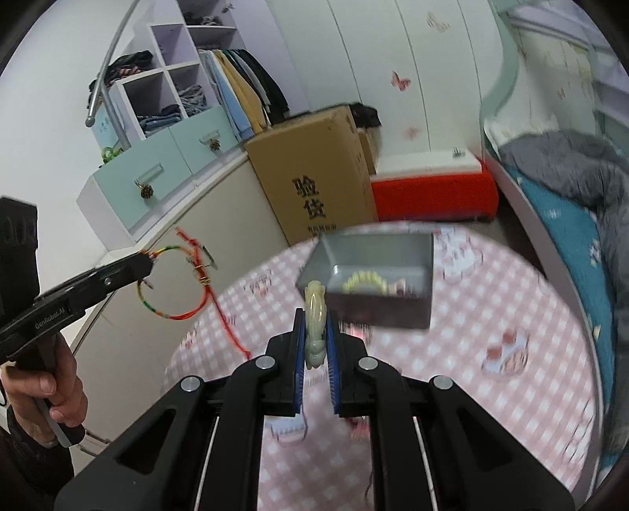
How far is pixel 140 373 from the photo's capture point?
1.752 feet

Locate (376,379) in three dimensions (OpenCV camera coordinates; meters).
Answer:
(0.021, 0.041, 0.071)

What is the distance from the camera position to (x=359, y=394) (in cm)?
7.0

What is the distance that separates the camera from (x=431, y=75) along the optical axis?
3.360 ft

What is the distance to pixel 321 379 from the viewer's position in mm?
236

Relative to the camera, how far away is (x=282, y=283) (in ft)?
1.219

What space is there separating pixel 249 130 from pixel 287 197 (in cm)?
40.8

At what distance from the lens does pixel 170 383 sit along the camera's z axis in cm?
28.0

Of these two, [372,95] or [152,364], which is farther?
[372,95]

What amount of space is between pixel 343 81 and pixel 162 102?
1.055 metres

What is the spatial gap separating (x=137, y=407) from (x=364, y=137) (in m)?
1.525

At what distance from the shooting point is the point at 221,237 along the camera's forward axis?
2.961 ft

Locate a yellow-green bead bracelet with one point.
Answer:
[364, 281]

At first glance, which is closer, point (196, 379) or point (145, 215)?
point (196, 379)

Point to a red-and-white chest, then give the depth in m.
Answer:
[433,189], 1.205 m

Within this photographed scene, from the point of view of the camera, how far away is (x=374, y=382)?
0.071m

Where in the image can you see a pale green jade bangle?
(315, 315)

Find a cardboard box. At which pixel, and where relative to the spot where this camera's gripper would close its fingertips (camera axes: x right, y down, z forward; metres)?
(315,173), offset (0.005, -0.384, 0.855)

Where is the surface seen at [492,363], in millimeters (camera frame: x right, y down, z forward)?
(177, 106, 175)

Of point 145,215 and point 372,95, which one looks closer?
point 145,215

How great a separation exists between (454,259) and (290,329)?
0.237 m
